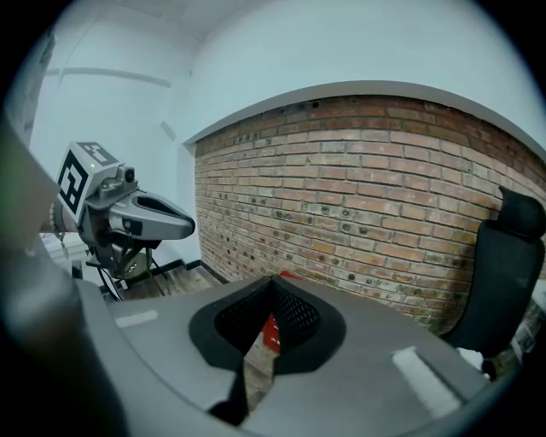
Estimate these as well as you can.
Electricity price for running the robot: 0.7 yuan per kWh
Question: What distance is the point at pixel [270, 333] from the camera at?
Answer: 67.9 cm

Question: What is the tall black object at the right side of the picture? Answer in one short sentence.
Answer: It is a black office chair with a headrest.

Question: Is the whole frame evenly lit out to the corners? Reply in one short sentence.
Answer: No, the corners of the image are black, while the middle is fairly bright.

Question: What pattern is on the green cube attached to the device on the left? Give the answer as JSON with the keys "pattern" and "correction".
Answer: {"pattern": "black and white square markers", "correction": "The cube is white and black, not green."}

Question: For this image, determine the depth of the point at [284, 270].
Answer: 76.2 cm

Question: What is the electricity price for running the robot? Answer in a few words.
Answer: 0.7 yuan per kWh

